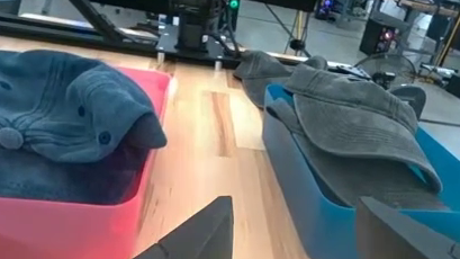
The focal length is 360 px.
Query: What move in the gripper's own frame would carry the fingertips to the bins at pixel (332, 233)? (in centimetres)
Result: The hand-frame displacement from the fingertips to the bins at pixel (332, 233) is 4.1 cm right, 10.3 cm down and 14.3 cm forward.
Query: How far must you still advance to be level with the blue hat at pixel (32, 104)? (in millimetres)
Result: Estimated 190 mm.
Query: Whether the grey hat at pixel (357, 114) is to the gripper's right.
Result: yes
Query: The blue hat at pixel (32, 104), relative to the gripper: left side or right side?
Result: It's left for the blue hat at pixel (32, 104).
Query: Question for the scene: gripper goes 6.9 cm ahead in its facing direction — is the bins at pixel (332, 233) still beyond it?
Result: yes
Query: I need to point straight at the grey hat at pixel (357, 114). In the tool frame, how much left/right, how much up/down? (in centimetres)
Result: Move the gripper 8.0 cm right and 3.8 cm down.
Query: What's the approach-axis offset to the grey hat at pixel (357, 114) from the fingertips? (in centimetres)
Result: About 25.1 cm, forward only.
